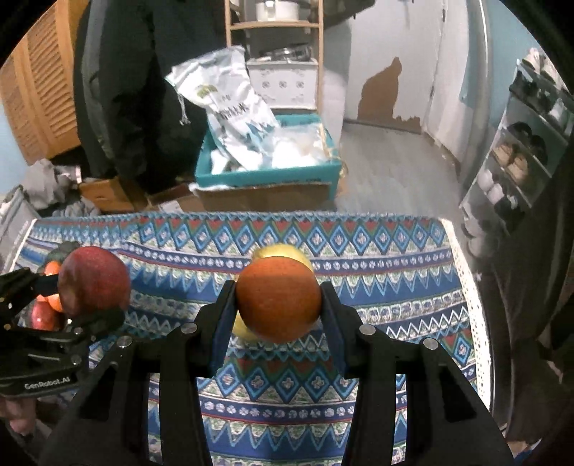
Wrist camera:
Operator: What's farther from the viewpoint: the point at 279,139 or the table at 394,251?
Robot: The point at 279,139
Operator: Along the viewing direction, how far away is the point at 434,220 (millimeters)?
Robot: 321 mm
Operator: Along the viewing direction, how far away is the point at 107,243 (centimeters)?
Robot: 34.7 cm
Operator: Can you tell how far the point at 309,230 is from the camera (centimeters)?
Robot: 33.7 cm
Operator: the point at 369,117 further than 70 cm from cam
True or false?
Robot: True
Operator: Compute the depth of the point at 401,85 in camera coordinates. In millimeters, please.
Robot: 1125 mm
